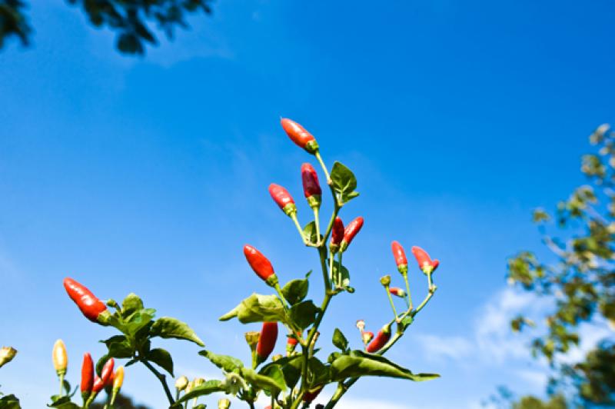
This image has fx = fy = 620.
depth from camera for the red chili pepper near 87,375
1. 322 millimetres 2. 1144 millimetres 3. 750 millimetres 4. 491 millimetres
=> 1
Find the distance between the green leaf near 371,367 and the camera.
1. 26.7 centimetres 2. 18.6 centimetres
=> 1
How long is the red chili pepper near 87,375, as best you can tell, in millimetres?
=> 24 millimetres
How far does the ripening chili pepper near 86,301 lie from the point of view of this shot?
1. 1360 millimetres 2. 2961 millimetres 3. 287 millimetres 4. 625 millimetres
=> 3
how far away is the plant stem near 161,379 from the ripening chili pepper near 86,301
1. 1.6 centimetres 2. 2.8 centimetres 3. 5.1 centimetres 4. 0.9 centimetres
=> 3
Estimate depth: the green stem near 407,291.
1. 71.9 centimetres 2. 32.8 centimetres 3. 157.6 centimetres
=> 2
